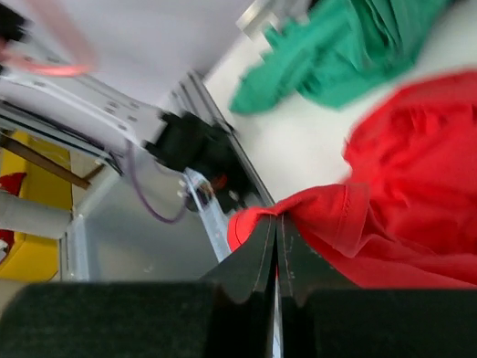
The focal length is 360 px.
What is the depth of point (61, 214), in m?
0.936
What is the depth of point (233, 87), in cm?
70.5
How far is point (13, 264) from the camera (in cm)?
201.9
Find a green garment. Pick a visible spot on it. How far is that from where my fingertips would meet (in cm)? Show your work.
Where the fingertips would meet: at (275, 220), depth ~ 14.9 cm
Green garment: at (369, 28), depth ~ 40.3 cm
Ahead = object depth - fingertip depth = 40.3 - 14.9 = 25.4 cm
Right of the fingertips ~ 10.4 cm
Down from the fingertips ~ -18.7 cm
Distance = sqrt(ahead**2 + right**2 + down**2) = sqrt(25.4**2 + 10.4**2 + (-18.7)**2) = 33.2 cm
